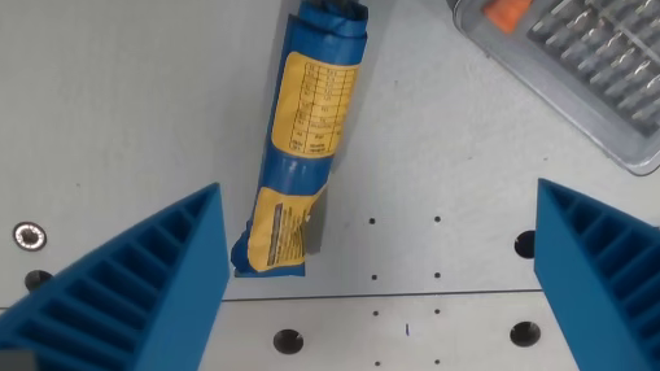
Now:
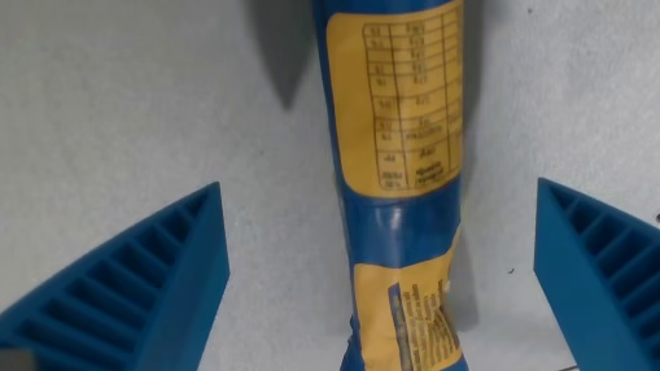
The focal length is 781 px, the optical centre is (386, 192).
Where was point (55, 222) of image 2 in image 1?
[91, 112]
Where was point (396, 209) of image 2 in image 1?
[294, 161]
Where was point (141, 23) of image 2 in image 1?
[187, 20]
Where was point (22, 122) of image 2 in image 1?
[97, 50]
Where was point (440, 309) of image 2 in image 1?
[299, 226]
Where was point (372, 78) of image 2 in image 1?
[303, 90]
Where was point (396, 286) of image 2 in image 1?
[280, 204]
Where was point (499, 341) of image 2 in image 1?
[328, 267]
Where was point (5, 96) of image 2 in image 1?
[94, 33]
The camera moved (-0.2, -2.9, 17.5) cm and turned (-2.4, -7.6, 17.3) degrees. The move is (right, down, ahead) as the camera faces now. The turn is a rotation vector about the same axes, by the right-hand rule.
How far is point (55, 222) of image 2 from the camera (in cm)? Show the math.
In image 1: (91, 112)
Lens distortion: small
With the camera's turn undone = (91, 112) rotated by (2.4, 7.6, -17.3) degrees = (188, 156)
Parallax in x = 188 - 55 = 133 px
Pixels from centre = 188 - 386 = -198 px
Depth = (focal length * move right - pixels from centre * move ahead) / parallax = (781 * (-0.2) - (-198) * 17.5) / 133 = (-156.2 - (-3465)) / 133 = 3308.8 / 133 = 24.9 cm
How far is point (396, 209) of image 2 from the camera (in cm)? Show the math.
In image 1: (294, 161)
Lens distortion: small
With the camera's turn undone = (294, 161) rotated by (2.4, 7.6, -17.3) degrees = (386, 142)
Parallax in y = 142 - 209 = -67 px
Pixels from centre = 142 - 192 = -50 px
Depth = (focal length * move down - pixels from centre * move ahead) / parallax = (781 * (-2.9) - (-50) * 17.5) / (-67) = (-2264.9 - (-875)) / (-67) = -1389.9 / (-67) = 20.7 cm
